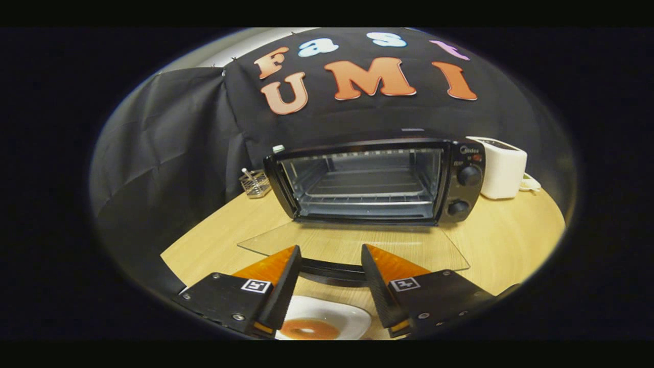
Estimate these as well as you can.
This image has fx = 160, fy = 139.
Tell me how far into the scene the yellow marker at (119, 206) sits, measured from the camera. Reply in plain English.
I don't see a yellow marker.

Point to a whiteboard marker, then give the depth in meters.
I can't spot any whiteboard marker.

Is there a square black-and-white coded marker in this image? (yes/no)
yes

